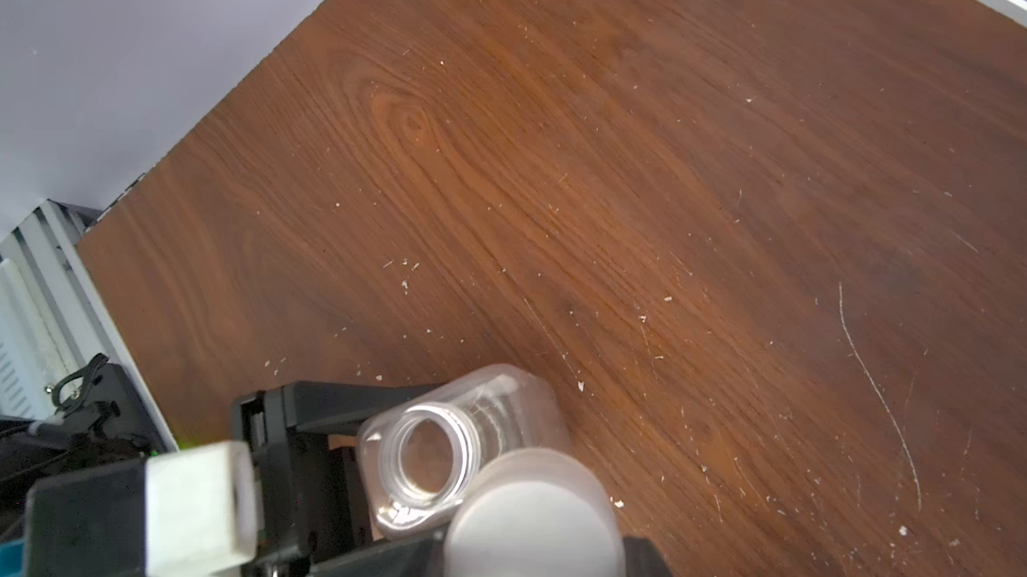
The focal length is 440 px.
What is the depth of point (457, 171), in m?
0.383
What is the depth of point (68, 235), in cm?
43.4
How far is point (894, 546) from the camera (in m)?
0.277
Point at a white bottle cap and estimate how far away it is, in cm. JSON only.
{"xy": [534, 543], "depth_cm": 8.8}
